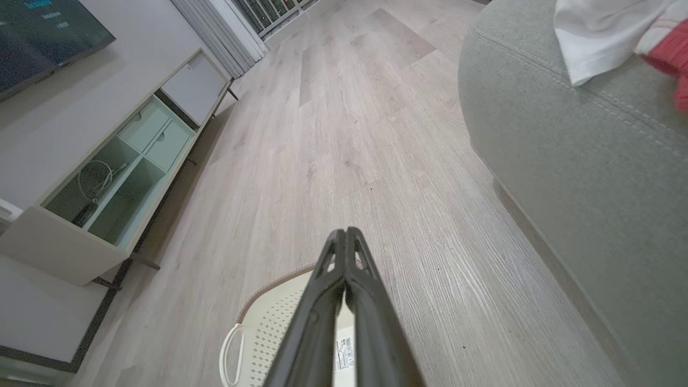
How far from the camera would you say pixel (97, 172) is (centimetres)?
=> The camera is separated from pixel (97, 172) by 133.3 centimetres.
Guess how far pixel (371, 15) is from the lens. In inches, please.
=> The distance between the lens and pixel (371, 15) is 82.9 inches.
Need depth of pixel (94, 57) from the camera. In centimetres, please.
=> The camera is separated from pixel (94, 57) by 171.2 centimetres.
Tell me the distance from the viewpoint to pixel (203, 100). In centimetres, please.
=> The camera sees pixel (203, 100) at a depth of 207.7 centimetres.
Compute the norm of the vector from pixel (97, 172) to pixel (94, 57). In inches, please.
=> The distance from pixel (97, 172) to pixel (94, 57) is 38.3 inches.
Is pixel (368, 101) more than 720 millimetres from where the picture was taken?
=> yes
